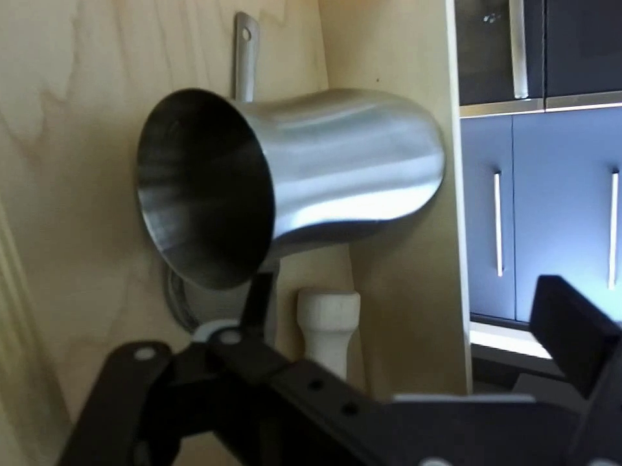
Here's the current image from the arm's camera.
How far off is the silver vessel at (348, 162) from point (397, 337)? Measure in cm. 19.4 cm.
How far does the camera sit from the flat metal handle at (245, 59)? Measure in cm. 25.1 cm.
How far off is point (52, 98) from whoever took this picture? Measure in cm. 17.8 cm.
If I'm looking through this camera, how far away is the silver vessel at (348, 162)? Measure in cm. 20.5 cm.
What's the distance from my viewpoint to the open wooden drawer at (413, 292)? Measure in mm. 334 mm.
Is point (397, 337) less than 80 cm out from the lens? Yes.
